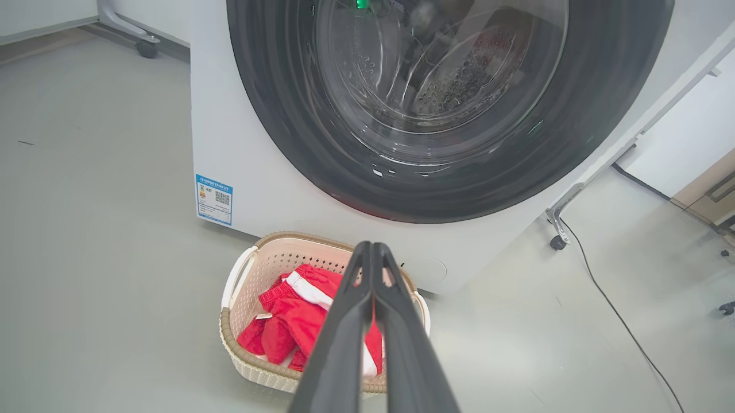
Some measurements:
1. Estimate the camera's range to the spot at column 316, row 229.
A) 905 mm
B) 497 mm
B
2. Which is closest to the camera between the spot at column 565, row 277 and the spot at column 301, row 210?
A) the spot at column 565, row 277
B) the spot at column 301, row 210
B
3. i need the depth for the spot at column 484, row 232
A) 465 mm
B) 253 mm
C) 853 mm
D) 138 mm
A
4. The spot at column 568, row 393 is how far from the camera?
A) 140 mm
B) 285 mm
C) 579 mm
C
